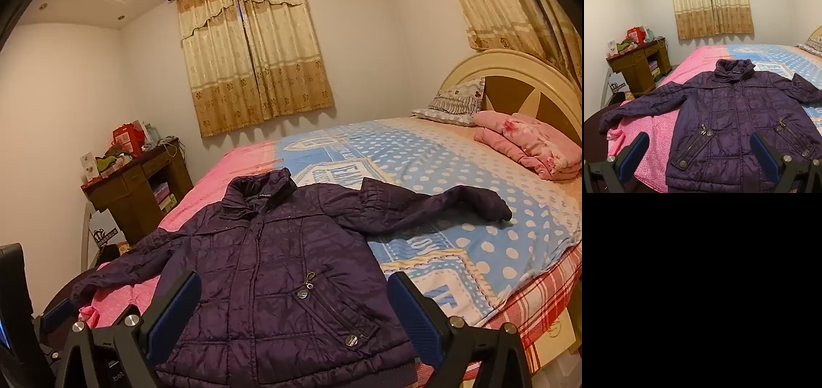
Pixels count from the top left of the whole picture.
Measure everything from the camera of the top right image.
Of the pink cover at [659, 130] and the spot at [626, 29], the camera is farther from the spot at [626, 29].
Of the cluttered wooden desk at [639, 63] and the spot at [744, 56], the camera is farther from the cluttered wooden desk at [639, 63].
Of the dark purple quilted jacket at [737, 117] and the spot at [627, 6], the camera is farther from the spot at [627, 6].
